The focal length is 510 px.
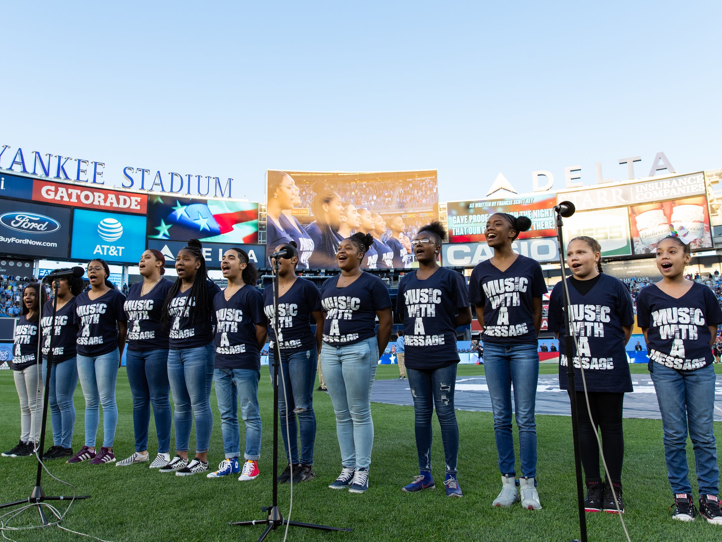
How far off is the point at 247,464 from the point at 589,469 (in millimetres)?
2792

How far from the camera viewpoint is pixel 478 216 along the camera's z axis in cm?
4235

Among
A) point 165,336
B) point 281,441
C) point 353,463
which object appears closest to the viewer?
point 353,463

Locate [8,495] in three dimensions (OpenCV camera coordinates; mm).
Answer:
(-2747, 1752, 3997)

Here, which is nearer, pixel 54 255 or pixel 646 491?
pixel 646 491

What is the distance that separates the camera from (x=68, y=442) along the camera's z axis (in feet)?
18.9

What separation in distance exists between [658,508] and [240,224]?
37117 mm

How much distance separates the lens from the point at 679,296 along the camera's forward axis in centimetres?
370

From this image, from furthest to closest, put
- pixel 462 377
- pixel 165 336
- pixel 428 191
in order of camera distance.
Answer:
pixel 428 191 > pixel 462 377 > pixel 165 336

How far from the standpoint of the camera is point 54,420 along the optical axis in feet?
19.4

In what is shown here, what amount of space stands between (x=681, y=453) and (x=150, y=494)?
12.8ft

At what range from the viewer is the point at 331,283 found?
4.71 meters

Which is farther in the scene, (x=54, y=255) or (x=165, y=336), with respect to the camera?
(x=54, y=255)

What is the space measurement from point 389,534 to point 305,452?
1660 mm

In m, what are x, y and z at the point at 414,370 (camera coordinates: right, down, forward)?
(0.45, 0.82, 4.22)

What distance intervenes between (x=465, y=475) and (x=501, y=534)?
144 centimetres

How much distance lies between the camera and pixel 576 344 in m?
3.73

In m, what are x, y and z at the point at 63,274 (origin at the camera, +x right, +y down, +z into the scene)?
(-2.50, 0.03, 4.31)

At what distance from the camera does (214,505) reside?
3641 millimetres

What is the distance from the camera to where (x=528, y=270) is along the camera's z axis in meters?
4.00

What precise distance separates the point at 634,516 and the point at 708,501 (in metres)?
0.49

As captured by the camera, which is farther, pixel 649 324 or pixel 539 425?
pixel 539 425

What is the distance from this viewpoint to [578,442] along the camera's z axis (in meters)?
2.73
